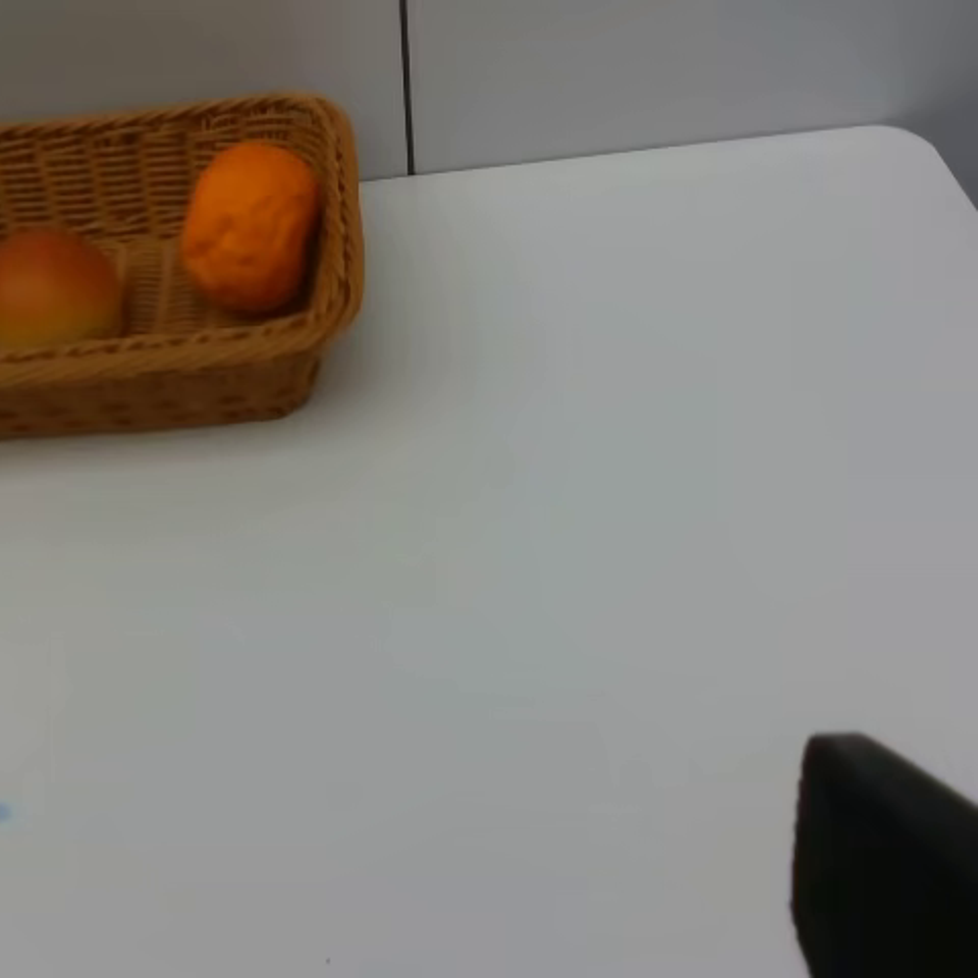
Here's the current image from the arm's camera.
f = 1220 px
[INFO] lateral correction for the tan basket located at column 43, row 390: left
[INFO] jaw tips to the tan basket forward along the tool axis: 39.1 centimeters
